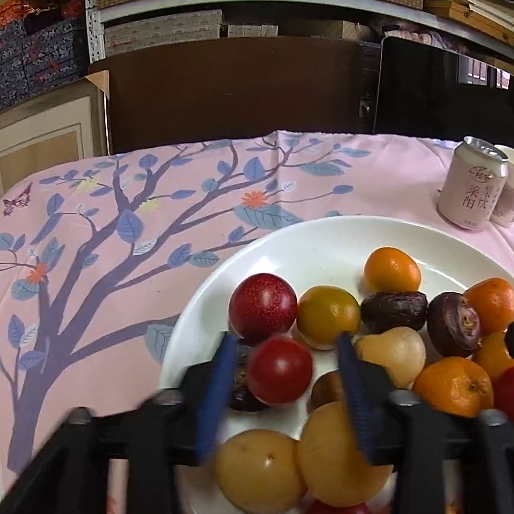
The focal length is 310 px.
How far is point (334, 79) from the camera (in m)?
0.84
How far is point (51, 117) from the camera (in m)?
0.69
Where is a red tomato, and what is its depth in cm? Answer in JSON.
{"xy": [279, 364], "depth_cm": 11.1}
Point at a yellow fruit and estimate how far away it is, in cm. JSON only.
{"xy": [337, 474], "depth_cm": 8.4}
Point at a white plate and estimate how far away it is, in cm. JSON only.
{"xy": [326, 251], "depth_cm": 22.2}
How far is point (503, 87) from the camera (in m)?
0.77
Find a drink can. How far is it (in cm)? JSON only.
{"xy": [477, 175], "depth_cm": 24.8}
